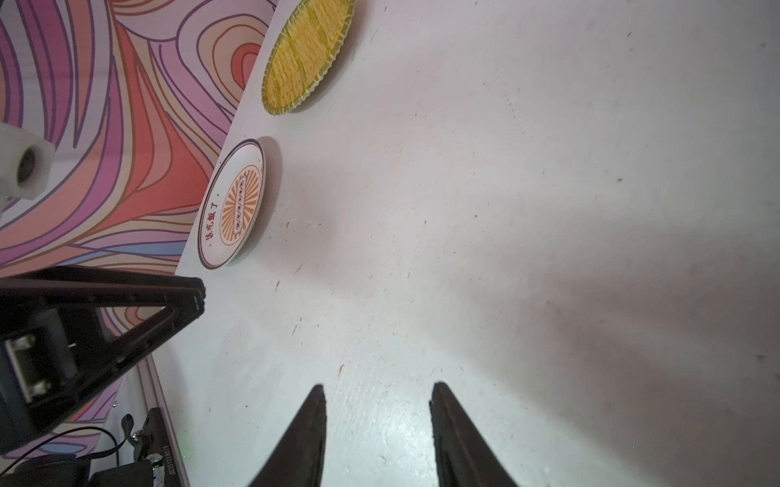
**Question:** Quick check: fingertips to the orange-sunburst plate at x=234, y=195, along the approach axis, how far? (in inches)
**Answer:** The orange-sunburst plate at x=234, y=195: 13.1 in.

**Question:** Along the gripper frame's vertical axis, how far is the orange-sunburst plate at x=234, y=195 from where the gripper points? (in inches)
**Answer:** Go 1.4 in down.

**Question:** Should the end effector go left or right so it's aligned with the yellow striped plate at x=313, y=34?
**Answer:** My answer: left.

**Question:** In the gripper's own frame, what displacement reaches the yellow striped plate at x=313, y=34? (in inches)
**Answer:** Move the gripper 3.7 in left, 6.2 in up and 15.1 in forward.

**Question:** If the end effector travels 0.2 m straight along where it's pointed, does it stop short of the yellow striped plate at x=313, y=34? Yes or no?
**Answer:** yes

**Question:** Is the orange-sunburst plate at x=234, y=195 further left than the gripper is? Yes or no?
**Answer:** yes

